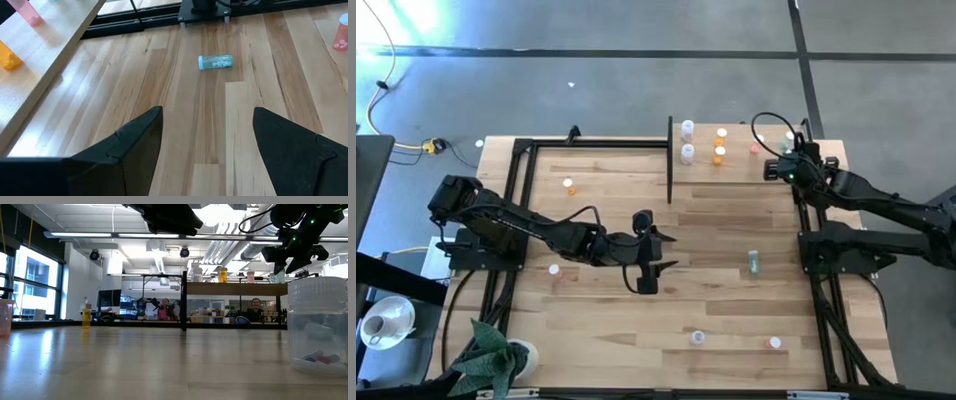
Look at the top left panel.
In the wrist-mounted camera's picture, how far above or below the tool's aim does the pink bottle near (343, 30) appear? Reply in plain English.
0.6 in up in the wrist view.
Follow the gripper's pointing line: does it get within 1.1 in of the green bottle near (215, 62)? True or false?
false
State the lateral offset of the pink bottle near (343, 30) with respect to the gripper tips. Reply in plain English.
Best guess: 9.3 in to the right.
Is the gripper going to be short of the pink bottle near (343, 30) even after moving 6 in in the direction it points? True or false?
true
